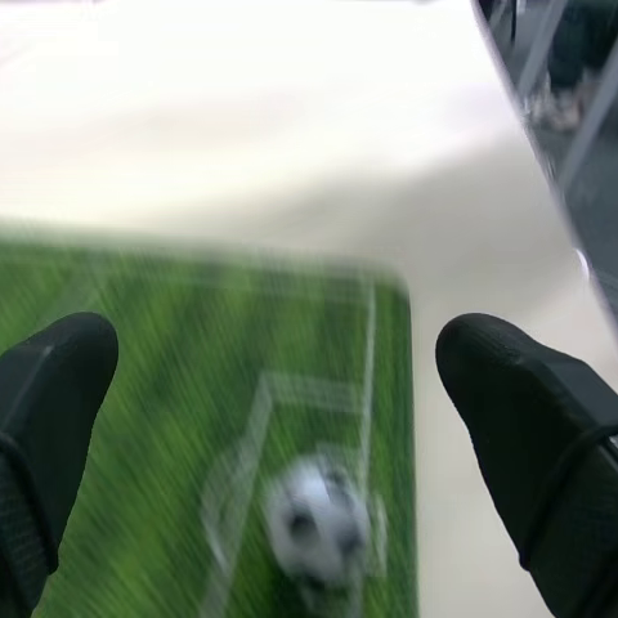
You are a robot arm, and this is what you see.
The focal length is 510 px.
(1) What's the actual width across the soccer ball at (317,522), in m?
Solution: 0.025
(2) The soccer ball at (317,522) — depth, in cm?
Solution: 12.5
